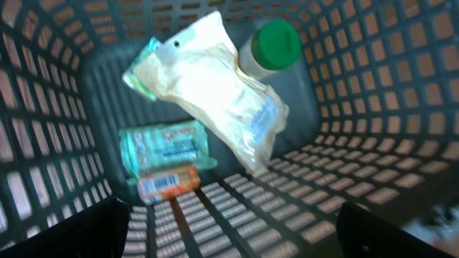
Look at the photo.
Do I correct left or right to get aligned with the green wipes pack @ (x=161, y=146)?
left
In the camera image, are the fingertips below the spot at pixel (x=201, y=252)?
no
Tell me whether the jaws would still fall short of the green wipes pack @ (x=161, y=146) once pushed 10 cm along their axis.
yes
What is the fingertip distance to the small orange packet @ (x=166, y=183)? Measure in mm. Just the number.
214
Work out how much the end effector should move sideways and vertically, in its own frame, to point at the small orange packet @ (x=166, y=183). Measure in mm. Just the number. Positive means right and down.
-79, 117
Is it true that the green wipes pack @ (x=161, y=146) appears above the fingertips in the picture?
yes
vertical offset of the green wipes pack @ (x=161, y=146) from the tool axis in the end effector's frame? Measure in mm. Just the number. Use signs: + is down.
91
